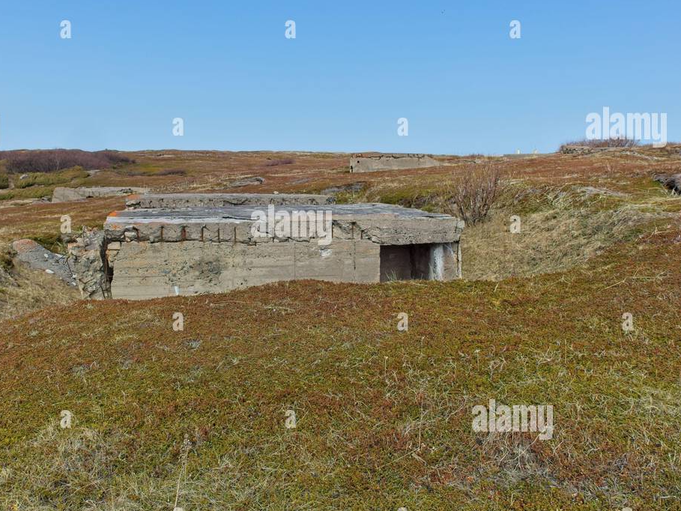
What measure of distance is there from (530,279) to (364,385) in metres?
5.73

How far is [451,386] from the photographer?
19.6 feet

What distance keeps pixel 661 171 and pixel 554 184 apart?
4.38 m

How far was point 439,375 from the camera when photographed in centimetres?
618

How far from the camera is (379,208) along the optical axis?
12.8 m

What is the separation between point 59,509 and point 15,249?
15.5m

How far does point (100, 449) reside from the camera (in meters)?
4.74

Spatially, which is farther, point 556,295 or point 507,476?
point 556,295

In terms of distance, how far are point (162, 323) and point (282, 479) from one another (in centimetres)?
409

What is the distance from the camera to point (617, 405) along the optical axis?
566 centimetres

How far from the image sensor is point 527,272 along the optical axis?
48.0ft

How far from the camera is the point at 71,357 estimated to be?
21.5 feet

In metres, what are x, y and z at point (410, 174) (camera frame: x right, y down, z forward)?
(4.40, -5.16, 33.38)

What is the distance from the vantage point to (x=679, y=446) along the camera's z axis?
5.06 metres

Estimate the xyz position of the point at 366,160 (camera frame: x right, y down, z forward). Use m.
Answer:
(2.05, -7.73, 42.53)

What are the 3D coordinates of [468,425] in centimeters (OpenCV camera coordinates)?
(128, 172, 534)

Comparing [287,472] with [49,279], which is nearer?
[287,472]

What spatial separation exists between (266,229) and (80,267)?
3.86 metres

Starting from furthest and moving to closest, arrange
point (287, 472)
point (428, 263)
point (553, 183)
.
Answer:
point (553, 183)
point (428, 263)
point (287, 472)

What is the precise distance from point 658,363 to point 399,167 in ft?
125

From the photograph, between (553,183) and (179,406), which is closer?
(179,406)

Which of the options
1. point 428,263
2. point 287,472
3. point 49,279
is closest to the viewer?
point 287,472

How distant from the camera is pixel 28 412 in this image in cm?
527
